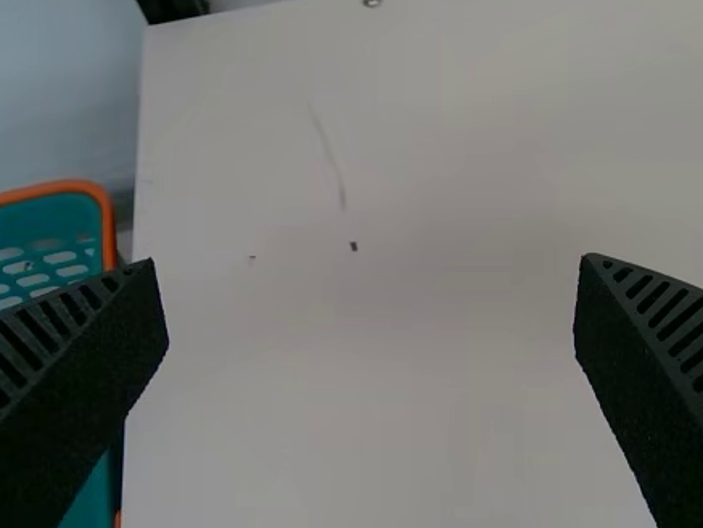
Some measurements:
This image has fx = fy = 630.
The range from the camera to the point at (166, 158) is 0.409 m.
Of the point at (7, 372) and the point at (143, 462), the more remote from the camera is the point at (143, 462).
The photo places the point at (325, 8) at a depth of 0.455 m.
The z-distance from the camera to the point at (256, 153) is 0.400 m.
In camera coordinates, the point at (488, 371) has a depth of 0.311 m.
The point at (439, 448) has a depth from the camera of 0.297 m.
